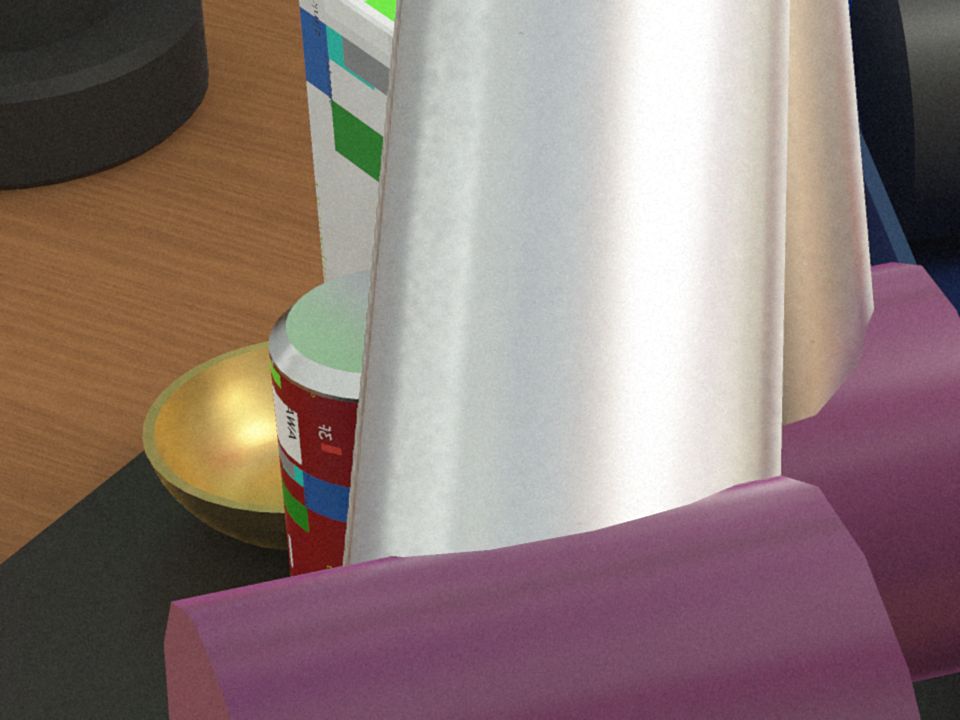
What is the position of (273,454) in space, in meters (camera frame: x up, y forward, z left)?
(-0.025, 1.134, 0.054)

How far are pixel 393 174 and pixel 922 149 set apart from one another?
541 millimetres

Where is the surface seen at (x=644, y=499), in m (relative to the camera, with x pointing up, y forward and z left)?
(-0.019, 0.583, -0.022)

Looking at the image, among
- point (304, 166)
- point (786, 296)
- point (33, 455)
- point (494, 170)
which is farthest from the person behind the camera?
point (304, 166)

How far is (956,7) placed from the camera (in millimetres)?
1160

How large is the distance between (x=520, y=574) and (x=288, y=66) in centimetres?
78.2

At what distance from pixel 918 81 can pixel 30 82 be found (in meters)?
0.271

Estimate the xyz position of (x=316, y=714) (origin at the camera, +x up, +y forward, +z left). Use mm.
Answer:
(-45, 546, 21)

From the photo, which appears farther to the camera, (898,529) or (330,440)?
(330,440)

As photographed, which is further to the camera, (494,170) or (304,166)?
(304,166)

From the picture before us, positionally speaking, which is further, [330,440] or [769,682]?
[330,440]

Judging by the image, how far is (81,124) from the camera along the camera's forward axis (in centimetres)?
126.9

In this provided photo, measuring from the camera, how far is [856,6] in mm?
1227

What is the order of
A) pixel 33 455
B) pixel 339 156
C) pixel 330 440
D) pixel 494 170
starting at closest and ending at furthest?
pixel 494 170 → pixel 330 440 → pixel 339 156 → pixel 33 455

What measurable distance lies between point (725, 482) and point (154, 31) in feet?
2.336

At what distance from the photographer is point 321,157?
1006 millimetres

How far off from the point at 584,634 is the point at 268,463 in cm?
57.9

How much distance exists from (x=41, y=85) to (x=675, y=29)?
25.43 inches

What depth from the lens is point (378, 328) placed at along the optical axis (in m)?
0.620

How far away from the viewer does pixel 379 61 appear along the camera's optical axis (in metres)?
0.964

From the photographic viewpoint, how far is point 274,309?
1211mm

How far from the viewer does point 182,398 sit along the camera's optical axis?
3.687 feet

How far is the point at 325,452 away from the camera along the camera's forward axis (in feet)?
3.043
